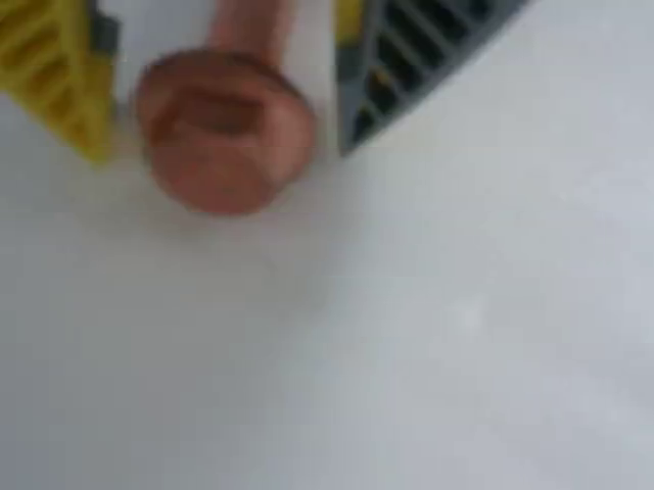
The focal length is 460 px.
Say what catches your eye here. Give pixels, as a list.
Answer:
- copper bolt (222,128)

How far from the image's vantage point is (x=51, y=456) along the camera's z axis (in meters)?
0.156
